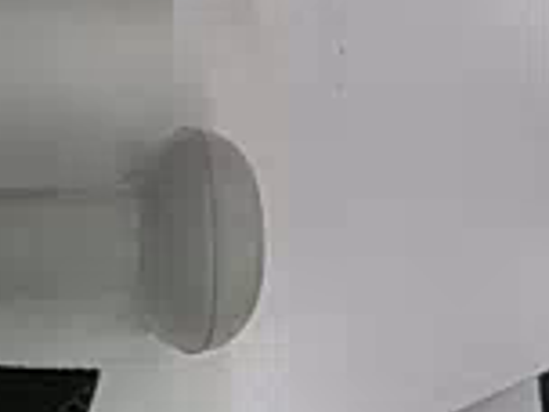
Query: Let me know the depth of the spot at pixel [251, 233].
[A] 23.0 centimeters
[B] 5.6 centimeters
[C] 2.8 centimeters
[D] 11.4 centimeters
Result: A
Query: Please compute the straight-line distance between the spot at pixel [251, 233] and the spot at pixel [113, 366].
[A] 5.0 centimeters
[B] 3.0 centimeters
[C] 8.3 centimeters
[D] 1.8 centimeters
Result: C
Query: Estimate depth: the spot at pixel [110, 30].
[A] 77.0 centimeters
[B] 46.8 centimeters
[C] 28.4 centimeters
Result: C
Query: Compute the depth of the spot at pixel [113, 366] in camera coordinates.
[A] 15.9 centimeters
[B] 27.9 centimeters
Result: B
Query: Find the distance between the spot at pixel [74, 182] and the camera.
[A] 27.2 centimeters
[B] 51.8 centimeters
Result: A
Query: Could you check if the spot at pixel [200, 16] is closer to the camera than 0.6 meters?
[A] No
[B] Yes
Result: B
